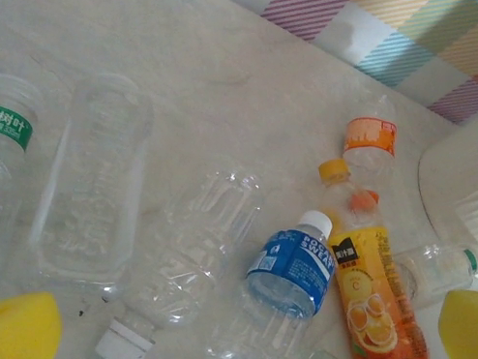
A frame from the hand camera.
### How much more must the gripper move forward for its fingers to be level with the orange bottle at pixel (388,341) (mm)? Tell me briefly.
154 millimeters forward.

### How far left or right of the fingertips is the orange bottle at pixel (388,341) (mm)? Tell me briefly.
Estimate: 120 millimeters to the right.

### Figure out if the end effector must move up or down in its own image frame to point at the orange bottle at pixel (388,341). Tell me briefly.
The answer is down.

